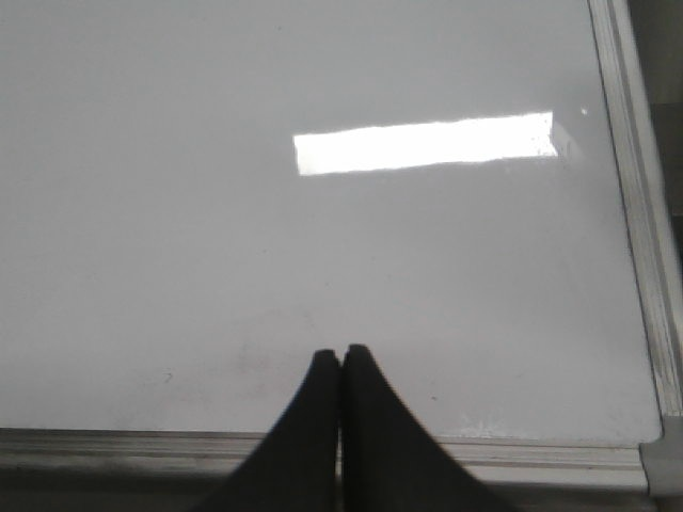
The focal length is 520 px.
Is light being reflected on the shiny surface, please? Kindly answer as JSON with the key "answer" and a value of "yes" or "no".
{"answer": "yes"}

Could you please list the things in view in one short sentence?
A framed whiteboard with a bright reflection on it, and the dark tips of a gripper in front.

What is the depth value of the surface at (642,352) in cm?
23.4cm

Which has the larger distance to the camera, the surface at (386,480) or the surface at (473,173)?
The surface at (473,173)

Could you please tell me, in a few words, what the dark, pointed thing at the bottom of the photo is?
The gripper's fingers

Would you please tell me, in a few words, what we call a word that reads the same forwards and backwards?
A palindrome

